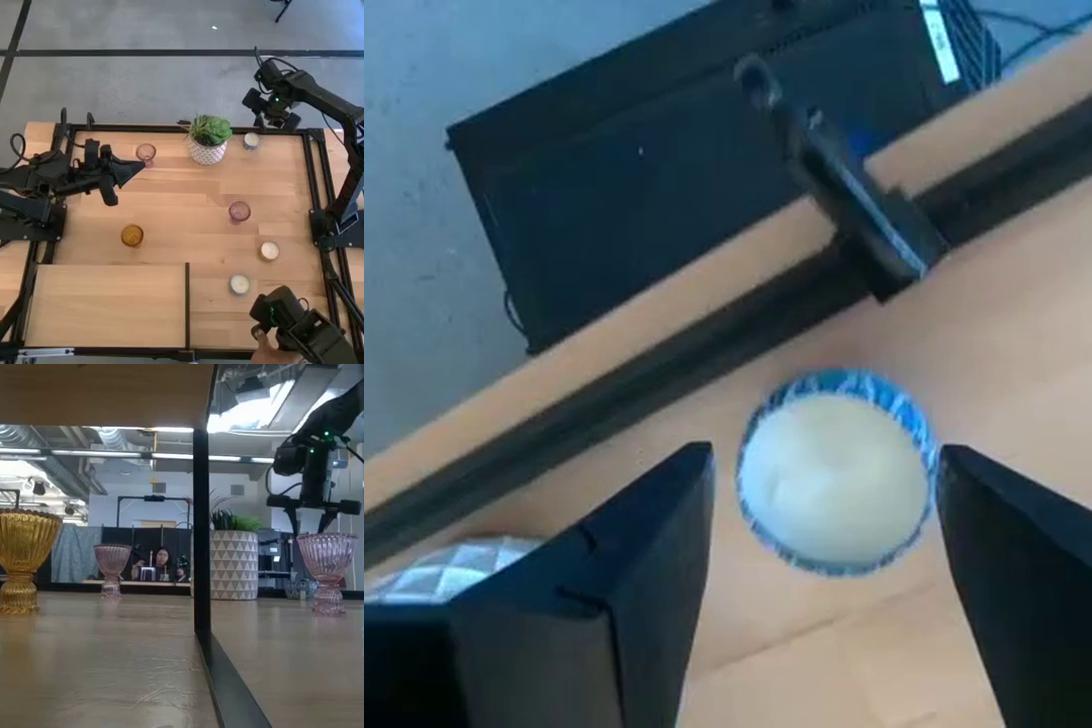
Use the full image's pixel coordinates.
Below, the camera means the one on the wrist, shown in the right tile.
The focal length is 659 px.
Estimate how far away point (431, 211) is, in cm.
120.7
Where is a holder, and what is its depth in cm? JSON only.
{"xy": [833, 480], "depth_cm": 19.9}
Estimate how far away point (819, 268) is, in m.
0.200
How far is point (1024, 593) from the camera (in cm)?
7.7
